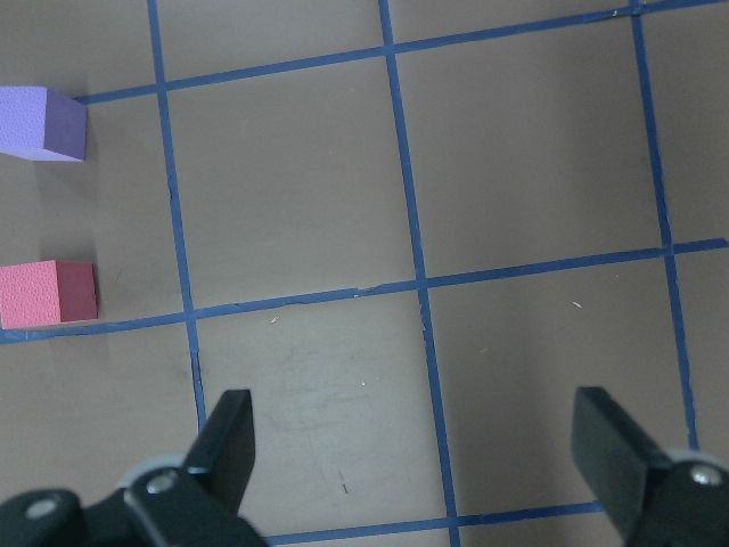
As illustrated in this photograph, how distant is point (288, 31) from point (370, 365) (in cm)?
34.9

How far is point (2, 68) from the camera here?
56.4 cm

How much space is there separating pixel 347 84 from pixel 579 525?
1.612 ft

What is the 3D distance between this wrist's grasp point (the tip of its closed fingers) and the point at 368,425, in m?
0.391

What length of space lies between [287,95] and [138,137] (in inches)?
6.39

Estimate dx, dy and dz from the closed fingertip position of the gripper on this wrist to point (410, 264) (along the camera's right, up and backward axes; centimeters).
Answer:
(2.5, 4.5, -37.2)

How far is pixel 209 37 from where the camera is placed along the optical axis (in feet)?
1.801

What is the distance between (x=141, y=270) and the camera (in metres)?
0.551

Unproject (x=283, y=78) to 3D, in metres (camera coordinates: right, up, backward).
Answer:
(-0.093, 0.198, -0.543)

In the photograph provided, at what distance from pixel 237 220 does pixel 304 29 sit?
0.207 metres

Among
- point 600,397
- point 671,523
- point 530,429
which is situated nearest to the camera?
point 671,523

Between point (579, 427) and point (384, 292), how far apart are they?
39.5cm

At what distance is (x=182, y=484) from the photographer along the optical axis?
0.099m

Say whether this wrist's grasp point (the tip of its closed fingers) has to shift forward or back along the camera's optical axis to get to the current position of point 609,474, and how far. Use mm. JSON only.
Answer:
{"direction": "back", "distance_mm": 38}

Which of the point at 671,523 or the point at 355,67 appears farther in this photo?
the point at 355,67

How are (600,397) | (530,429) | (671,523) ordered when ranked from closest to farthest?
(671,523) → (600,397) → (530,429)

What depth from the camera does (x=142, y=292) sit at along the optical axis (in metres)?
0.550

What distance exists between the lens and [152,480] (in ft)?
0.320

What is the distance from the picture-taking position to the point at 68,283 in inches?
20.31

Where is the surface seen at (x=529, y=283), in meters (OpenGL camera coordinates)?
(0.152, -0.011, -0.523)

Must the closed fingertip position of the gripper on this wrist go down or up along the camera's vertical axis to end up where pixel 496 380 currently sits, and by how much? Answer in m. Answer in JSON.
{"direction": "down", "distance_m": 0.068}

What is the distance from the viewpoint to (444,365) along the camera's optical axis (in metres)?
0.527

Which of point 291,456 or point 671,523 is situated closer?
point 671,523

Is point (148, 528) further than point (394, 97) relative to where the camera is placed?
No

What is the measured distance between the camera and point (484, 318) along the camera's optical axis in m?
0.525

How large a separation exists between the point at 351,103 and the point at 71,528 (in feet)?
1.628

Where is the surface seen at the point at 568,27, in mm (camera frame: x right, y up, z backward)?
(192, 240, -523)
